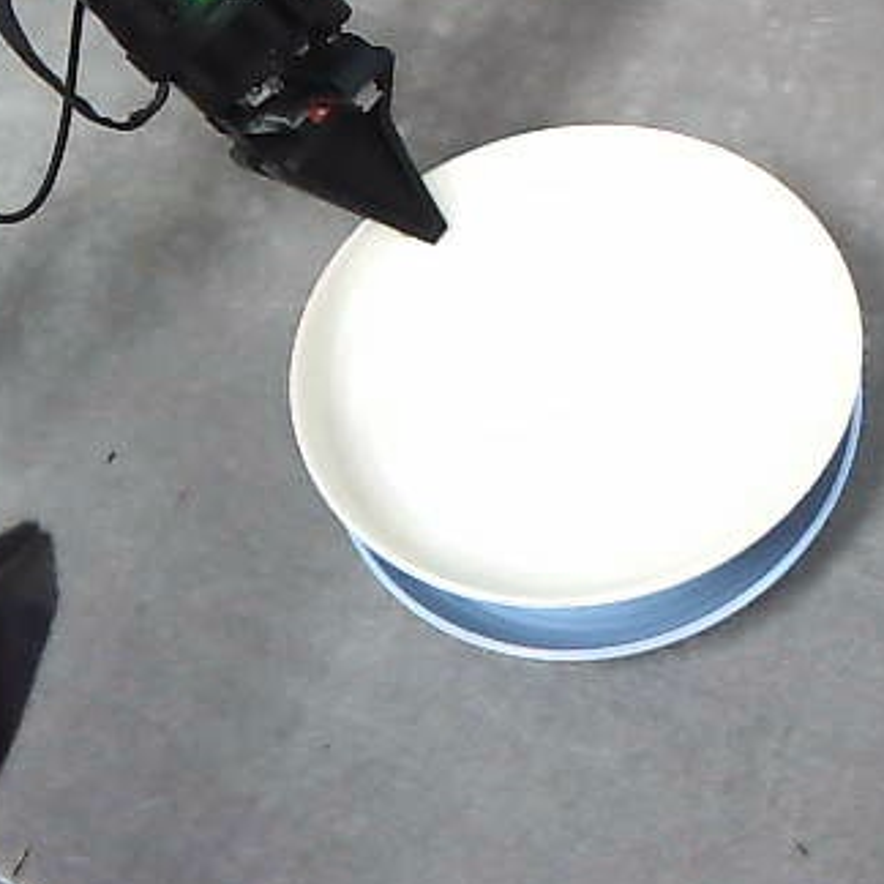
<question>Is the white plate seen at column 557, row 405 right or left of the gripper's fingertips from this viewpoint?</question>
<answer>Right</answer>
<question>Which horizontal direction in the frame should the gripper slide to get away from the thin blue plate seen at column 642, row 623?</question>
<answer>Left</answer>
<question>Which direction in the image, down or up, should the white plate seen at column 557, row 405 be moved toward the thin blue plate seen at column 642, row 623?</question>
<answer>Down</answer>
